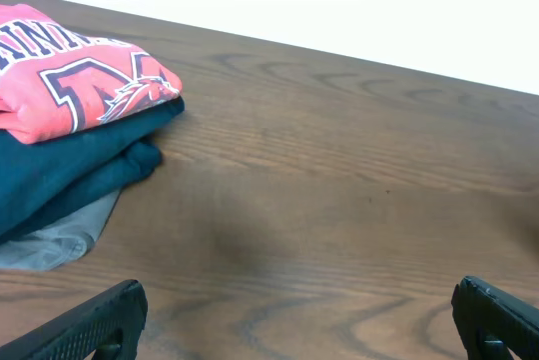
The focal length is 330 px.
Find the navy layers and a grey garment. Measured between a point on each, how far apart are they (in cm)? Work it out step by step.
Navy layers: pixel (60, 165), depth ≈ 28.6 cm
Grey garment: pixel (60, 240), depth ≈ 32.4 cm
Gap across the image ≈ 7.9 cm
Depth gap = 32.4 − 28.6 = 3.8 cm
Straight-line distance = √(gap across the image² + depth gap²) = √(7.9² + 3.8²) = 8.8 cm
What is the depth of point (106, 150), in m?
0.326
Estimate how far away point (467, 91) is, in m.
0.747
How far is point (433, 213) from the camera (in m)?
0.495
